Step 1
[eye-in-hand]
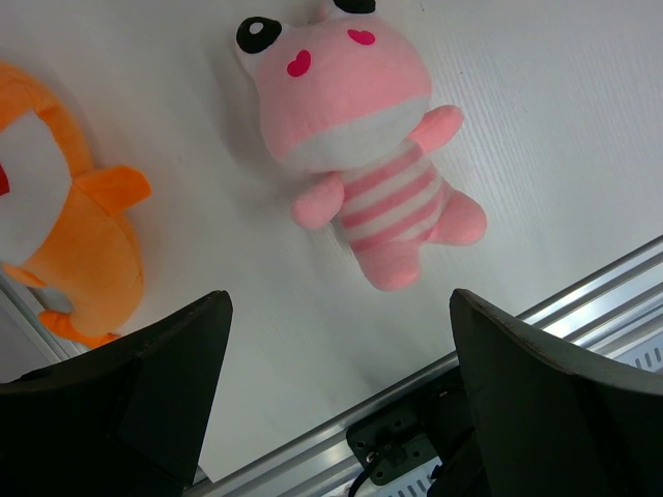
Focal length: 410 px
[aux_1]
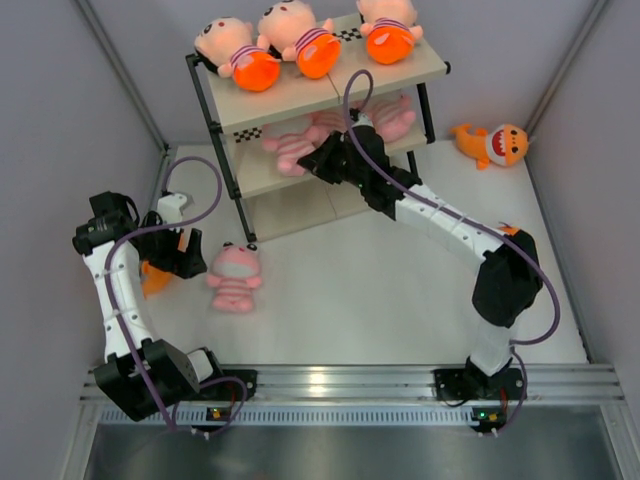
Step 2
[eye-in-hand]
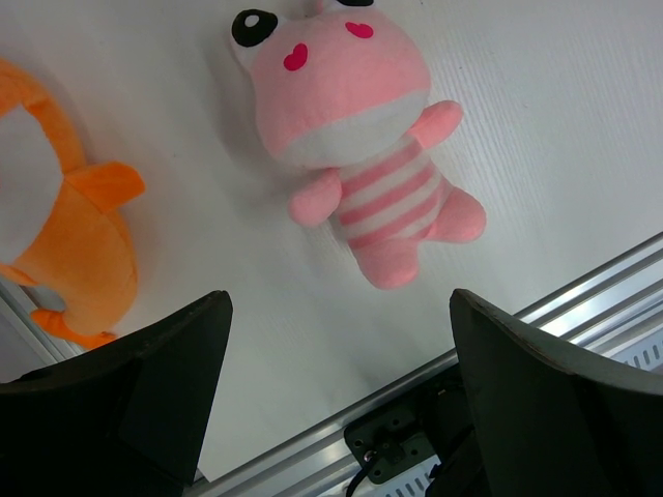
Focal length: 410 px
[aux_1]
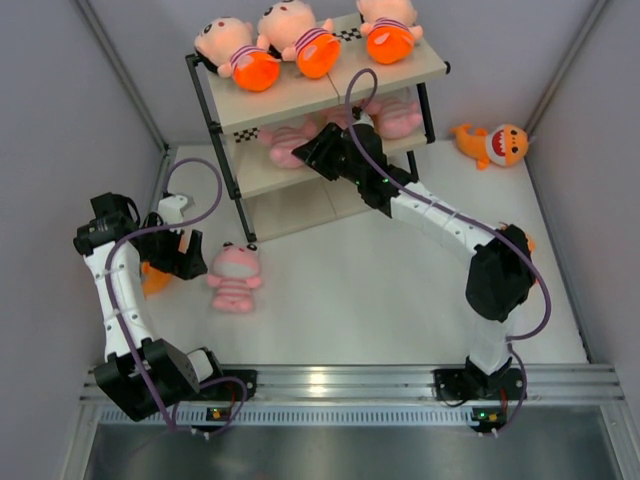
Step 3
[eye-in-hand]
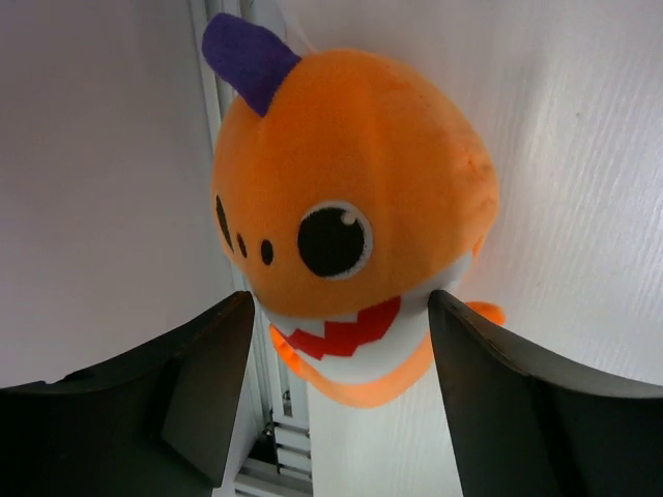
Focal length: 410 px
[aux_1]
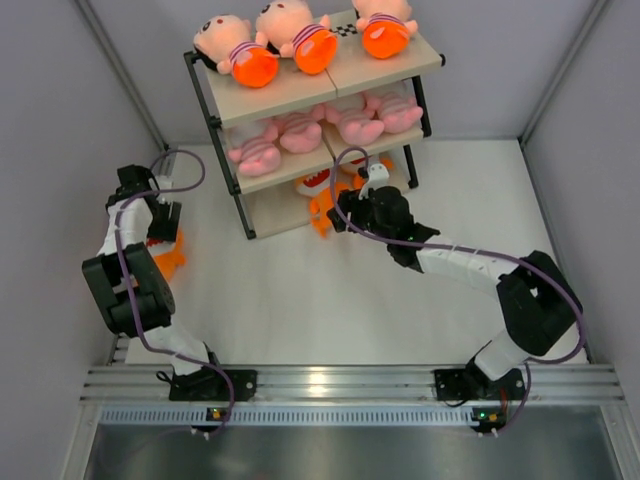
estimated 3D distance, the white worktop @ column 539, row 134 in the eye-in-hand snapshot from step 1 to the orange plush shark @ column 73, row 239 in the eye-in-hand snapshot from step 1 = 353 millimeters
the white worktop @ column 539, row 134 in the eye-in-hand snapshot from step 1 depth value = 336 millimeters
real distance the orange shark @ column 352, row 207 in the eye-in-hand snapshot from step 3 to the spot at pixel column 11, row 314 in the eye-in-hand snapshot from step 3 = 153 millimeters
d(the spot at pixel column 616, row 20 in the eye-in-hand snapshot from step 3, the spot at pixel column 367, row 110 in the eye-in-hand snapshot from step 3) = 116 millimeters
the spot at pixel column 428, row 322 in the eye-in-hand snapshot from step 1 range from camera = 364 millimeters
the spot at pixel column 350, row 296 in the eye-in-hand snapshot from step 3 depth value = 125 millimeters
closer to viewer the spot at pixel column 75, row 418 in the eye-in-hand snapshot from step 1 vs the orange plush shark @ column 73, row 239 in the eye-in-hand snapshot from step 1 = the spot at pixel column 75, row 418 in the eye-in-hand snapshot from step 1
